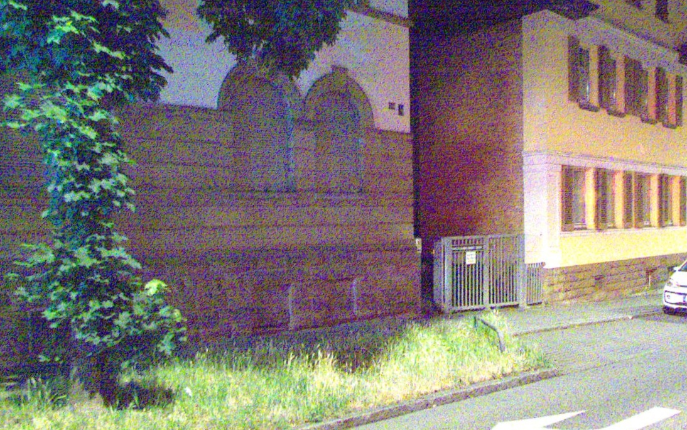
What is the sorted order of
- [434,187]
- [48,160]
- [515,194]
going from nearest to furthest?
1. [48,160]
2. [515,194]
3. [434,187]

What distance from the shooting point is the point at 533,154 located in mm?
15164

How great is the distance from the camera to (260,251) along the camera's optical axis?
9168 mm

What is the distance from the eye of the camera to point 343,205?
10.4 metres

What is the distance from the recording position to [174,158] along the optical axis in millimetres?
8313

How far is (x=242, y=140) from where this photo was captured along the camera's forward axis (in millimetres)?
9256

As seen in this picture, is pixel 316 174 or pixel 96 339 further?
pixel 316 174

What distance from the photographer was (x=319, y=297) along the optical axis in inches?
389

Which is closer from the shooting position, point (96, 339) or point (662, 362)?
point (96, 339)

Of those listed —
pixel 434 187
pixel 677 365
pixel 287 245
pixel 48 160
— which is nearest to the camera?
pixel 48 160

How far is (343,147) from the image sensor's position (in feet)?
35.0

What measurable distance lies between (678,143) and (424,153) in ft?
28.3

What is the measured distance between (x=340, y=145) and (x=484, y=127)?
6.73 m

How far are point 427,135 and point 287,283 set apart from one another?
911 centimetres

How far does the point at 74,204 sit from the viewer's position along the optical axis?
15.4 feet

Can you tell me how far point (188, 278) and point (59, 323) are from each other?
3749 mm

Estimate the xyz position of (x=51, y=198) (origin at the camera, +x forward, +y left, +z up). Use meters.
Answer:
(4.82, 2.30, 0.12)

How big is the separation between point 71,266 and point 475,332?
19.4 ft

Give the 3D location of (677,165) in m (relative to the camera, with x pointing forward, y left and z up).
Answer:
(20.09, -10.42, 1.46)

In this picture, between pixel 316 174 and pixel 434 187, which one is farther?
pixel 434 187

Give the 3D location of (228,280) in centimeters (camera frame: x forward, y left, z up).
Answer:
(874, 164, -89)

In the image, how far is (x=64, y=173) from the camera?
4516 millimetres

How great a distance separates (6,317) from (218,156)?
341cm
